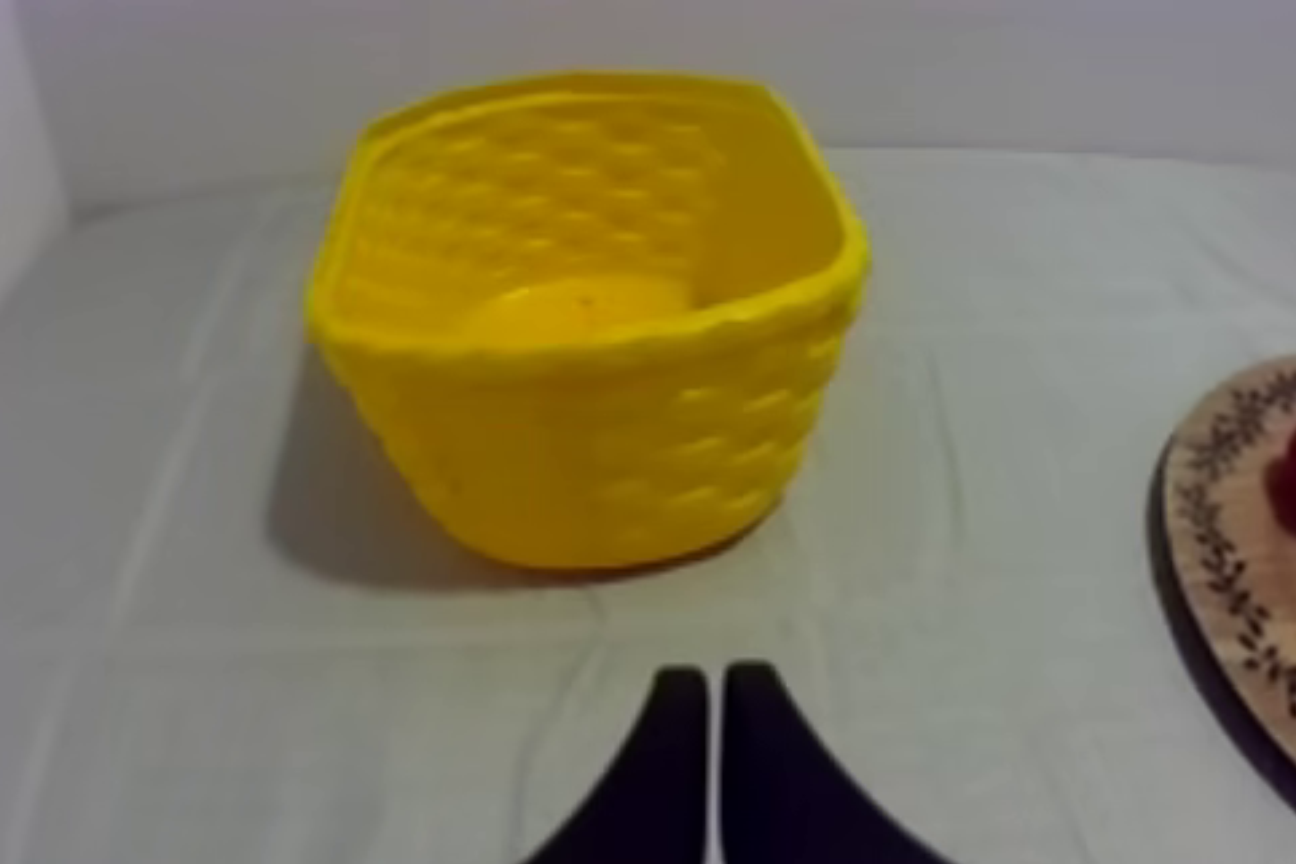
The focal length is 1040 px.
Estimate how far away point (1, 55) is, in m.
0.538
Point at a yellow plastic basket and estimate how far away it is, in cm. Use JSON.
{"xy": [591, 272], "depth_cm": 51.5}
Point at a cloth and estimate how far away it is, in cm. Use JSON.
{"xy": [207, 723], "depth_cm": 33.9}
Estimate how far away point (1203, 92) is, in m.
0.644
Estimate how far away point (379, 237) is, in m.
0.420
